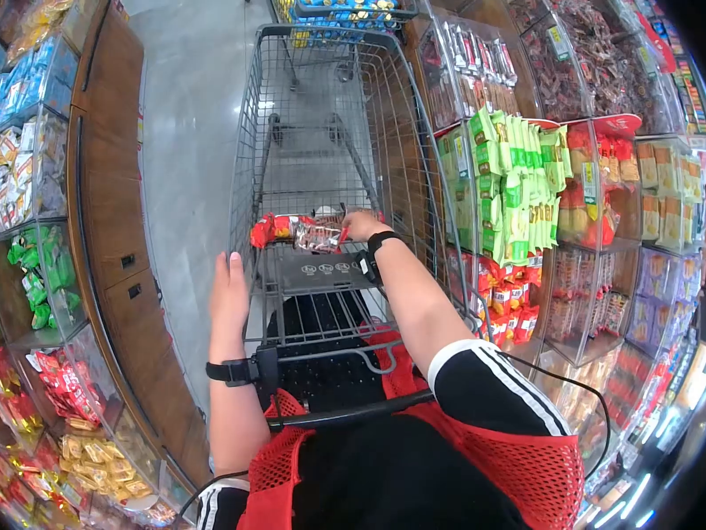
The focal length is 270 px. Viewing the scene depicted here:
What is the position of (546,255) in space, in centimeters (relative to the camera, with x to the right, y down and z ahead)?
(56.4, -2.1, 63.7)

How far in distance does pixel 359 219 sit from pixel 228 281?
0.972ft

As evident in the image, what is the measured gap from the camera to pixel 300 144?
1227 millimetres

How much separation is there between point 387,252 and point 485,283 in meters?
0.326

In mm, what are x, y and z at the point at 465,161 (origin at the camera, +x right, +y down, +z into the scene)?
(252, -223, 530)

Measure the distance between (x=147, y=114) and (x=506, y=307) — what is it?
172.3 centimetres

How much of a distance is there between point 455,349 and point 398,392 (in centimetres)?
23.3

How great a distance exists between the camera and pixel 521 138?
18.62 inches

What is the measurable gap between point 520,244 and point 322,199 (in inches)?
43.20

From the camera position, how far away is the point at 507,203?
1.492 feet

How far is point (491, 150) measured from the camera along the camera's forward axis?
0.452 metres

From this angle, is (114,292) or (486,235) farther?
(114,292)

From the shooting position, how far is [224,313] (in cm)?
33.0

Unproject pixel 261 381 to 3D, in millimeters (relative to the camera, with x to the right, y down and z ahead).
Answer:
(-125, 166, 339)

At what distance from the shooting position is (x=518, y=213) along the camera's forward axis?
1.519 ft

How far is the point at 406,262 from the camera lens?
1.375ft

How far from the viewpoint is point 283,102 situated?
45.50 inches

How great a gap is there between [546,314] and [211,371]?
86.1cm

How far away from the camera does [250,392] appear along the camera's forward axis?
320mm
